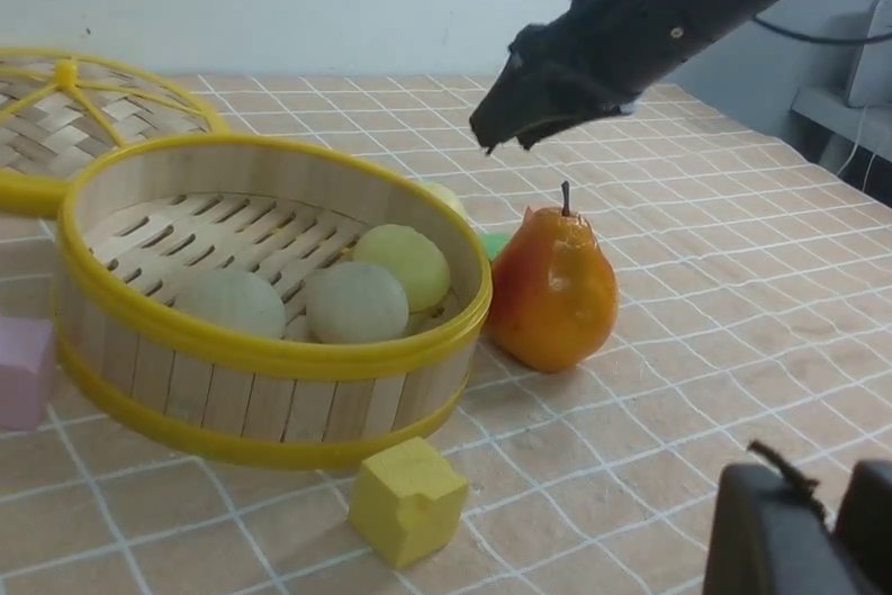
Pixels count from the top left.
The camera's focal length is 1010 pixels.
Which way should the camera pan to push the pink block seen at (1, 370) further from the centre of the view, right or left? Right.
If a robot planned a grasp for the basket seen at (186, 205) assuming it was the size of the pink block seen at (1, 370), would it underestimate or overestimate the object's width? Underestimate.
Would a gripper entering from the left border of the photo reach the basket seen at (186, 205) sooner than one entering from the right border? Yes.
